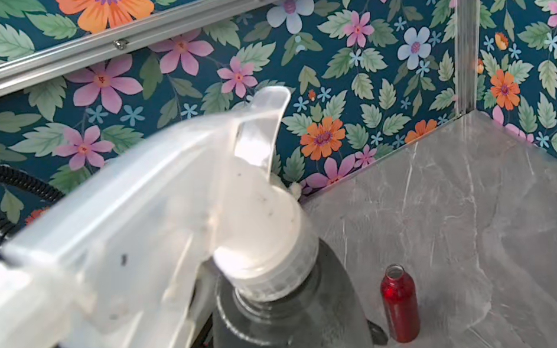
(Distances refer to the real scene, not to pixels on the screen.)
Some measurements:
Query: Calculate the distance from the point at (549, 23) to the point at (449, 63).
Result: 0.253 m
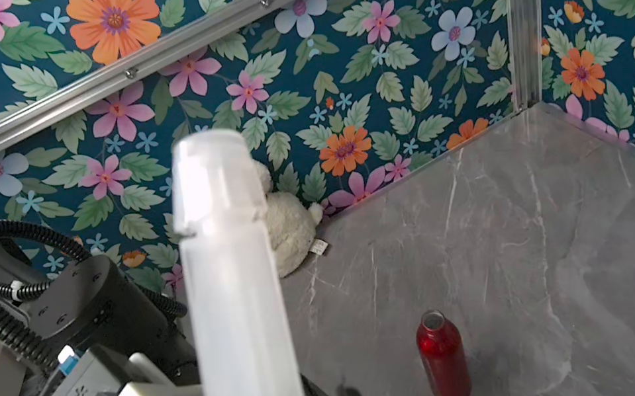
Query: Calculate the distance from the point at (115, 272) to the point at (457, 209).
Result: 0.598 m
